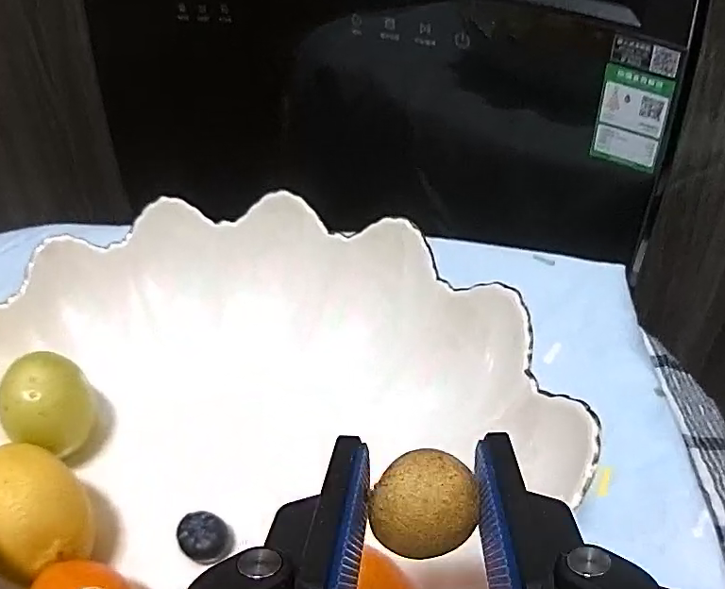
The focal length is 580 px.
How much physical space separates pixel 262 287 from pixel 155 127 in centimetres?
39.8

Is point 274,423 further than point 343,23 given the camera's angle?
No

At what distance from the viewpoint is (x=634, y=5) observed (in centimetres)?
28.3

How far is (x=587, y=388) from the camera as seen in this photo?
26.0 cm

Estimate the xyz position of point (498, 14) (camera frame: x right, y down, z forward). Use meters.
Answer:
(0.083, -0.178, 0.334)

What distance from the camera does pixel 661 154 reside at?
328mm

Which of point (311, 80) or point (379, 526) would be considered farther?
point (311, 80)

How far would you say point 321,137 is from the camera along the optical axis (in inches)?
18.77

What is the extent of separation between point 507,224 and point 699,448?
0.771ft

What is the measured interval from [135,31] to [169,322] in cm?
39.3

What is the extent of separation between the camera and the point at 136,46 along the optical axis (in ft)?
1.74

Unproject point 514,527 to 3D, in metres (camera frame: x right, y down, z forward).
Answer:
(0.023, 0.036, 0.082)

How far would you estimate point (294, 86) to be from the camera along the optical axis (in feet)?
1.50

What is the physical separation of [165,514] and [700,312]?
1.217ft

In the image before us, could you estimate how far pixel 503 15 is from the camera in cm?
33.3

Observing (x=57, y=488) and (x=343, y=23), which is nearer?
(x=57, y=488)

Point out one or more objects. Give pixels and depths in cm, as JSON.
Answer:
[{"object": "small brown round fruit", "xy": [421, 503], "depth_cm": 10.1}, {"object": "checked towel", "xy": [723, 460], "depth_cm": 23.0}]

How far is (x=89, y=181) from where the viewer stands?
2.226 feet
